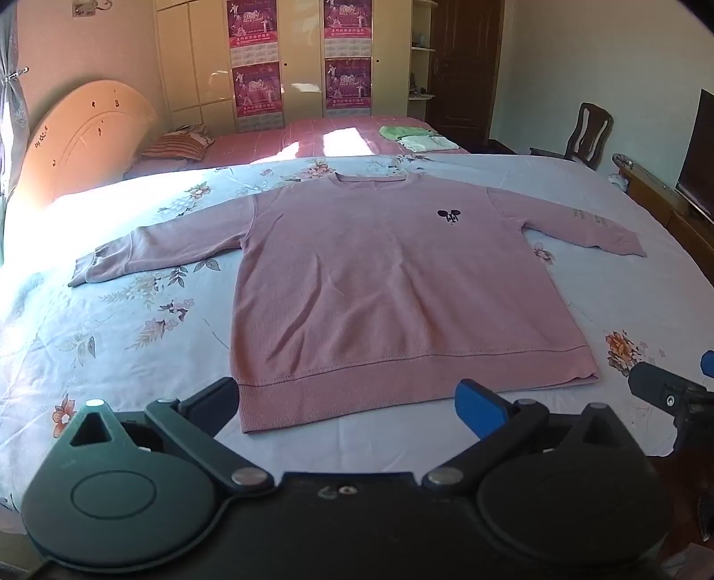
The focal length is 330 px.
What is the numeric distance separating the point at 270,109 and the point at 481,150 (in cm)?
234.5

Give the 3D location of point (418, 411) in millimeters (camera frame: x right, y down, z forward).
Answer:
(72, 113, 330)

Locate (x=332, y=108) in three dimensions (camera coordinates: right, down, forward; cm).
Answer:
(-14.9, -168.1, 251.4)

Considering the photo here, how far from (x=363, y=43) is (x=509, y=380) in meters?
2.867

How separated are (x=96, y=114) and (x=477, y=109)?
11.840ft

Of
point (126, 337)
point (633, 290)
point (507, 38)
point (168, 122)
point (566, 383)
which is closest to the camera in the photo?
point (566, 383)

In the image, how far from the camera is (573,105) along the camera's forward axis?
2.040 m

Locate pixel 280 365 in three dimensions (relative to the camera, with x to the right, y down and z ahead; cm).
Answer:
(-7.9, 7.1, 37.3)

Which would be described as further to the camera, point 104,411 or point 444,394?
point 444,394

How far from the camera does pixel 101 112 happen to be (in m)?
1.182

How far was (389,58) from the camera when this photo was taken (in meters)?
2.266

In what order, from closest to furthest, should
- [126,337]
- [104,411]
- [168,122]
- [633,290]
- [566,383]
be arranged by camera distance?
[104,411] → [566,383] → [126,337] → [633,290] → [168,122]

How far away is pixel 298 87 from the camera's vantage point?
2331 mm

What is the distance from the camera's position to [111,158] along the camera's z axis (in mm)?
1361

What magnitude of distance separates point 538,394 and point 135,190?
0.985 meters

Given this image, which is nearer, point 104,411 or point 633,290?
point 104,411

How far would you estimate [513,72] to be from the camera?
8.629 ft

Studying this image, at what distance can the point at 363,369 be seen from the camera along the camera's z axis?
36.5 centimetres

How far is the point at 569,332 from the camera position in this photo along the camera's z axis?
0.390 metres

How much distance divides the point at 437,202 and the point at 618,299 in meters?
0.410

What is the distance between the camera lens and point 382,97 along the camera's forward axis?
251.6 centimetres

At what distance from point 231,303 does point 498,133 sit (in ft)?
13.150

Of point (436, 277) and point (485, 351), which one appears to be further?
point (436, 277)
